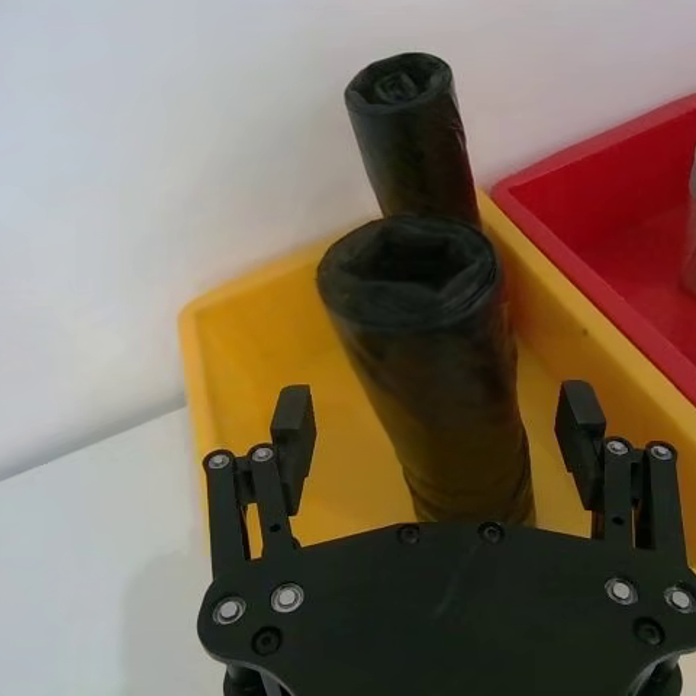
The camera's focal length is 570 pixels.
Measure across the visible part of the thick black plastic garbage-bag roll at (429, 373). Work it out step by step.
True span ≈ 4.3 cm
Edges: (364, 386), (515, 358)
Span in the image = sqrt((515 - 364)^2 + (386 - 358)^2) = 154 px
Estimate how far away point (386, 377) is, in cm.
15.0
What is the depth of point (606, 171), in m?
0.346
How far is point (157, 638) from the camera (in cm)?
27.4
